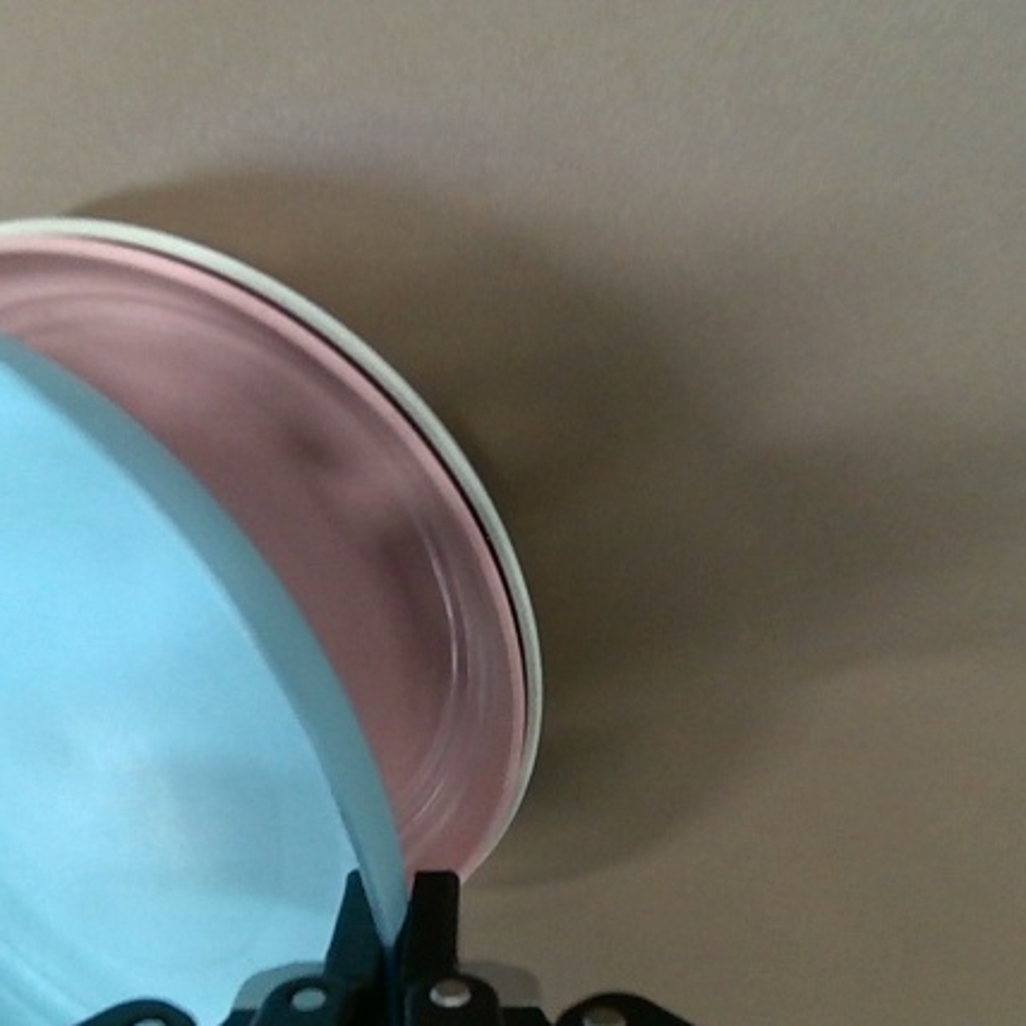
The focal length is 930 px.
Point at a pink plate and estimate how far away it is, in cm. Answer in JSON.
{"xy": [324, 468], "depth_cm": 19.2}
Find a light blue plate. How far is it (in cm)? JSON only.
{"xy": [32, 725], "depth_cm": 19.8}
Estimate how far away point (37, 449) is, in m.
0.16
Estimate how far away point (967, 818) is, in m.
0.21
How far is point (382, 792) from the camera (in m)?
0.14
